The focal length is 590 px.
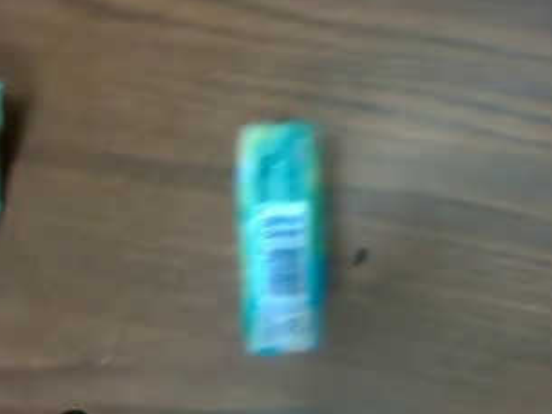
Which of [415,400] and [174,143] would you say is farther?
[174,143]

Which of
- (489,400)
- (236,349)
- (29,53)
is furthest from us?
(29,53)

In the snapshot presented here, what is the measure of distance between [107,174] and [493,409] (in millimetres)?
186

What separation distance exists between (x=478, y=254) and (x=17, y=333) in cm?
20.2

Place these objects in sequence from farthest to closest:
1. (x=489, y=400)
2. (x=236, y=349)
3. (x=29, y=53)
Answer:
(x=29, y=53) → (x=236, y=349) → (x=489, y=400)

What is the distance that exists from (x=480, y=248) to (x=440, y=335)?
3.8cm

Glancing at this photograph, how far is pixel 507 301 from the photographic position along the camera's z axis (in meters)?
0.221

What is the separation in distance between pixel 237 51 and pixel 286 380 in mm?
137

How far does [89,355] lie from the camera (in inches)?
10.23

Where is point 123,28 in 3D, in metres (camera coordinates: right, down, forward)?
(-0.063, -0.076, 0.258)

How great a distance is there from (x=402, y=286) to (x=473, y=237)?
34mm

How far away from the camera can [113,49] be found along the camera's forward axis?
259 mm

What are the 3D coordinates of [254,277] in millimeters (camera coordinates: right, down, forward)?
(-6, 23, 189)

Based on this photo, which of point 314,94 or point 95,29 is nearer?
point 314,94

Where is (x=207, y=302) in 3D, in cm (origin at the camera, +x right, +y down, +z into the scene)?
(-2.8, 4.0, 24.8)

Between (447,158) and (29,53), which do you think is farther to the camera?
(29,53)

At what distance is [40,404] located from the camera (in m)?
0.265

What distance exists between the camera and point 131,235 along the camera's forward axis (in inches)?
10.07

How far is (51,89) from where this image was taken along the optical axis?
0.869ft

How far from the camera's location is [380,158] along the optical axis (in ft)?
0.763

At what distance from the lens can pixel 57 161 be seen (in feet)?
0.866

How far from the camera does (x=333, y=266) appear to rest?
0.775ft

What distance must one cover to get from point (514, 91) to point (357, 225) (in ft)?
0.263
